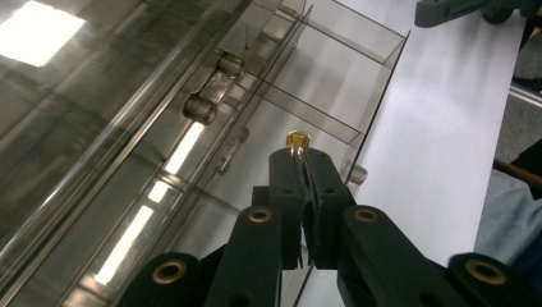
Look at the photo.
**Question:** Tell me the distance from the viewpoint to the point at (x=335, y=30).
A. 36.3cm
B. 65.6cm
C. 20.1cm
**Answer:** C. 20.1cm

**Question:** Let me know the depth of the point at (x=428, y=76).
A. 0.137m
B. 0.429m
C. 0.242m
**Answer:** C. 0.242m

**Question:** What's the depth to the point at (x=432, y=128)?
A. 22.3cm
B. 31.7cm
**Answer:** A. 22.3cm

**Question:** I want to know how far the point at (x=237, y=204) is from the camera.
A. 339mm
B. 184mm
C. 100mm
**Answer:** B. 184mm

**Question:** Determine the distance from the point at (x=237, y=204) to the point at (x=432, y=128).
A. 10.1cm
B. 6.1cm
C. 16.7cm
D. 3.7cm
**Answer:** C. 16.7cm

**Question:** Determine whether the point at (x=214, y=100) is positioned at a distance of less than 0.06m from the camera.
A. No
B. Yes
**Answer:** A. No

